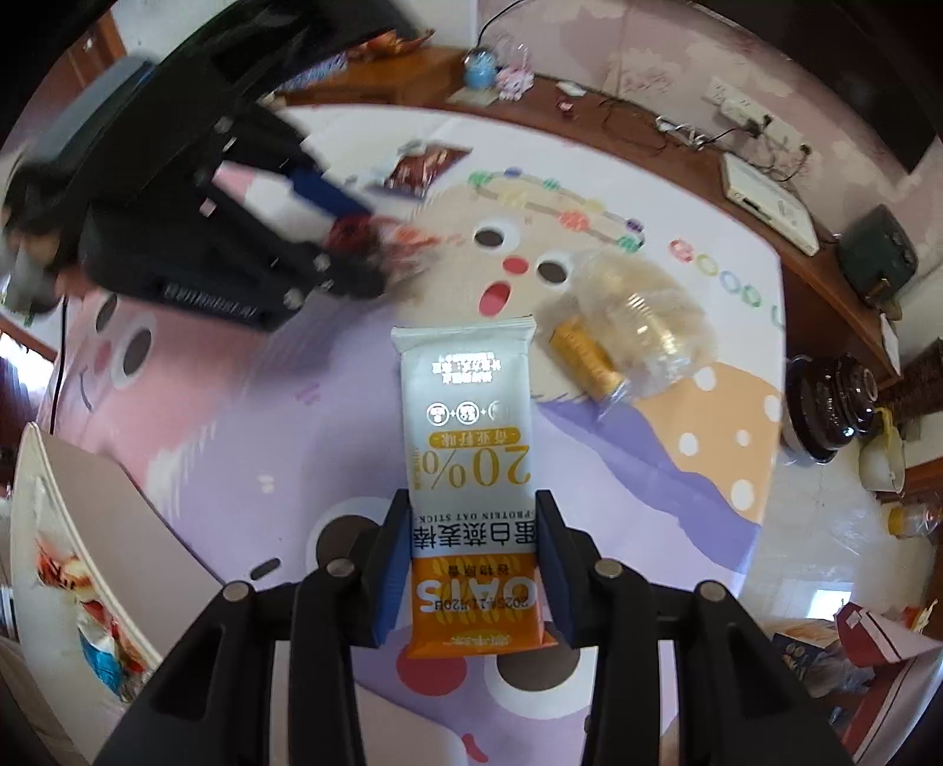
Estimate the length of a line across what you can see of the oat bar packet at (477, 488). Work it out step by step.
True size ≈ 3.8 cm
Endpoints: (409, 493), (530, 485)
Size in the image = √((530 - 409)² + (493 - 485)²) = 121 px
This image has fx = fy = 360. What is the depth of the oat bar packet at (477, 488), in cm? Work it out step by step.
Distance = focal length · true size / size in the image = 360 · 3.8 / 121 = 11.3 cm
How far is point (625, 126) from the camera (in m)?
0.71
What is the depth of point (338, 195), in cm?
15.4
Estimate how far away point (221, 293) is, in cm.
8.6
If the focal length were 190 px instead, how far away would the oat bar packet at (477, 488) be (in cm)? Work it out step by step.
Distance = focal length · true size / size in the image = 190 · 3.8 / 121 = 6.0 cm
